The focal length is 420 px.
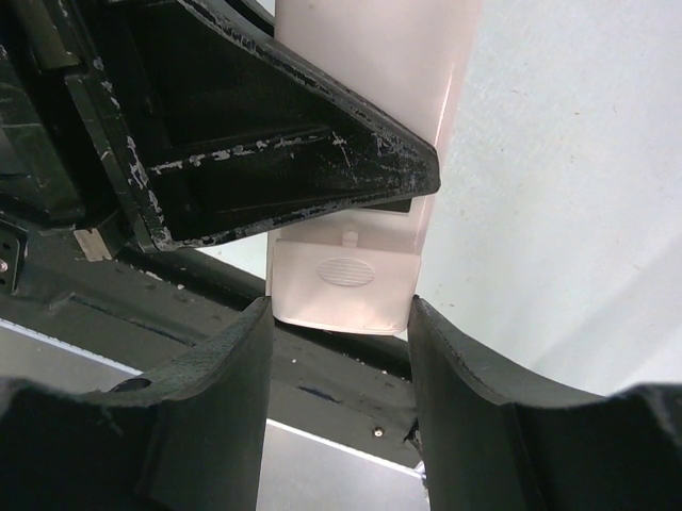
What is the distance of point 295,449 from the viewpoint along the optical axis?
0.48 metres

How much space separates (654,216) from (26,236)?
0.52 meters

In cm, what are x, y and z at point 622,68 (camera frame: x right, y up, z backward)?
(18.8, 12.9, -27.9)

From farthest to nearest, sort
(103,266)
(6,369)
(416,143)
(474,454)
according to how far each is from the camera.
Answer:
(6,369)
(103,266)
(416,143)
(474,454)

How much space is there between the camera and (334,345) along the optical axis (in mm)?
406

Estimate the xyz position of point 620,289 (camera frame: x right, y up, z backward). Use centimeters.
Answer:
(24.2, -2.7, -36.3)

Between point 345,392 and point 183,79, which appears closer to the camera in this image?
point 183,79

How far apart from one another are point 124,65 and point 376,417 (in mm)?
421

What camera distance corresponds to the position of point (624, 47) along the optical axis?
273 millimetres

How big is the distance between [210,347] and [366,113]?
7.1cm

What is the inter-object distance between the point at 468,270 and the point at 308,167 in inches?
10.68

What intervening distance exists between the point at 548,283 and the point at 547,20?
0.21 m

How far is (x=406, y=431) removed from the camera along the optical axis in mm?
458

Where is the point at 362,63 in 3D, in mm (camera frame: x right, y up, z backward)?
(5, 52, -111)

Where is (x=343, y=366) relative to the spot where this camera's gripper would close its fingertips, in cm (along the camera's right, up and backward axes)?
(-0.1, -9.1, -26.6)

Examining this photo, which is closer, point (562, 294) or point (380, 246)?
point (380, 246)

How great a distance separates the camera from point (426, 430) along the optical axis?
4.35 inches

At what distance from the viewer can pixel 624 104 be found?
0.29 metres

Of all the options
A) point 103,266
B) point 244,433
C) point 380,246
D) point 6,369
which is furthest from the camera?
point 6,369

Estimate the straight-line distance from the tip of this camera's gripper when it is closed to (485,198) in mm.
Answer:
220

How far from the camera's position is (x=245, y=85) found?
10.6 centimetres

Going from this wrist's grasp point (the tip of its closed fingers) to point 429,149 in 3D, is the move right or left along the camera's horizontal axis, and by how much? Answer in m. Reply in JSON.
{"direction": "right", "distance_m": 0.025}

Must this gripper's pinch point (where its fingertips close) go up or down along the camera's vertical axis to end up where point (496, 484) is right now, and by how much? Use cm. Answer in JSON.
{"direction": "down", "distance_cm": 1.9}

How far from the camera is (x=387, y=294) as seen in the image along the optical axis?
146 mm

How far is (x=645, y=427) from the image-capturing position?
0.112ft

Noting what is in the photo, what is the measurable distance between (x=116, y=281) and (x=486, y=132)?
33.5cm

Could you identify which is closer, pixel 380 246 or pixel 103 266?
pixel 380 246
